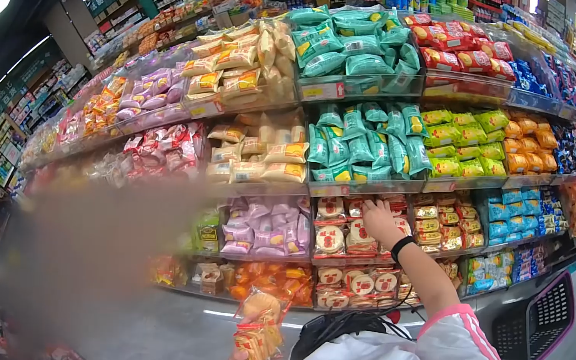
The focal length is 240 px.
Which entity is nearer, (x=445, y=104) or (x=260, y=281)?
(x=445, y=104)

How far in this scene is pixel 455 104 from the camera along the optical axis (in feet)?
1.756

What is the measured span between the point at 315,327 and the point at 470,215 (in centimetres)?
61.8

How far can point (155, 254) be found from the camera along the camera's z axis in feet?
2.990

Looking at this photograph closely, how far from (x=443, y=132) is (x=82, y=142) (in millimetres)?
1221

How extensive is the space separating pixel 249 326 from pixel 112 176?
0.698 meters

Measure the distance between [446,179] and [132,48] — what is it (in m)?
3.136

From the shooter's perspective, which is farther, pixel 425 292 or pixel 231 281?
pixel 231 281

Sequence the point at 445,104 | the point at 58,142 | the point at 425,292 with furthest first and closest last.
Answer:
the point at 58,142
the point at 445,104
the point at 425,292

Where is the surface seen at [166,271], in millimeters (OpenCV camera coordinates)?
(-536, 404, 898)

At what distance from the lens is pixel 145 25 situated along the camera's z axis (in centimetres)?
190.6

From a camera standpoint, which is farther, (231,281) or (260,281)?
(231,281)

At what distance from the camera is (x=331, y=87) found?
1.625ft

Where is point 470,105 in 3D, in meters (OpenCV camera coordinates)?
(0.530, -0.218, 0.507)

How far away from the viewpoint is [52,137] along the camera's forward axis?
2.449 feet

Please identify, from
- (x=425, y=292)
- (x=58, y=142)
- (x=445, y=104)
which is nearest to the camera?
(x=425, y=292)

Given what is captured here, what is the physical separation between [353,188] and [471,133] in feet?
1.201

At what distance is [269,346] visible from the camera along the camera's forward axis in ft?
1.197

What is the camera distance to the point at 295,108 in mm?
639

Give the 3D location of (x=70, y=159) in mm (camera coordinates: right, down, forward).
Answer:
(-1201, -131, 899)

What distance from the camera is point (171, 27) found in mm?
1887

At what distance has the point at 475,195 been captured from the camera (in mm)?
655

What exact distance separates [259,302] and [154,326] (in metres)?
1.668
